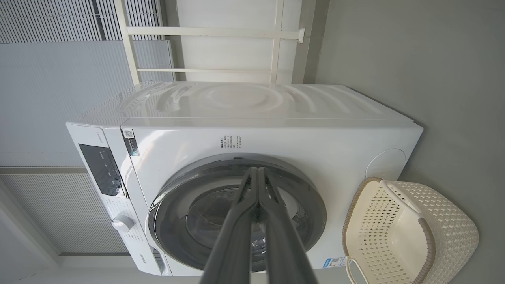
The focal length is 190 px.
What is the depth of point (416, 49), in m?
0.456
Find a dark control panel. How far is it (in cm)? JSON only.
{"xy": [103, 169], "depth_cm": 43.8}
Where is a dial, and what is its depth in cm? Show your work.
Position in the image: (122, 223)
Edges: (116, 216), (129, 230)
Size in pixels = sqrt((129 - 116)^2 + (230 - 216)^2) = 19 px
Actual size ≈ 5.0 cm
Depth = focal length * actual size / size in pixels = 190 * 5.0 / 19 = 50.0 cm
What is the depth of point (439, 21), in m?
0.391
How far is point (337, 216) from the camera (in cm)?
57.7
